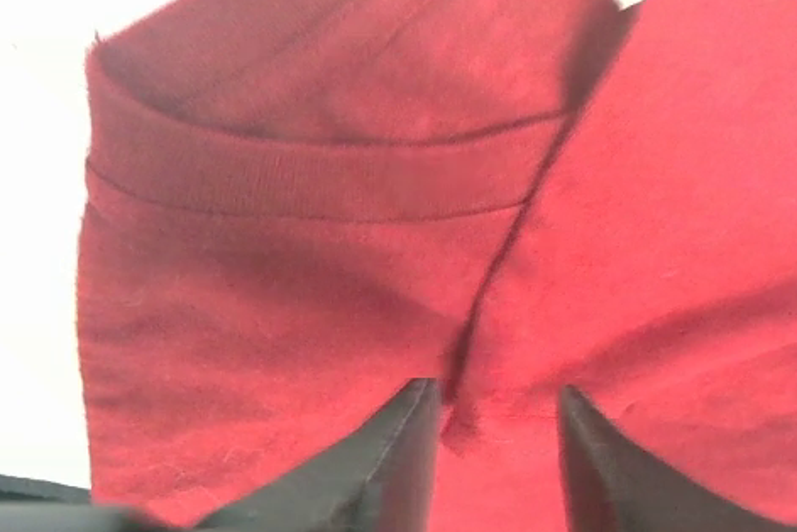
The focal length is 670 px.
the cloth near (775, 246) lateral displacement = 0.076 metres right
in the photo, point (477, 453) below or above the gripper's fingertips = below
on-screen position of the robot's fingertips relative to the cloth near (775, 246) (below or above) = below
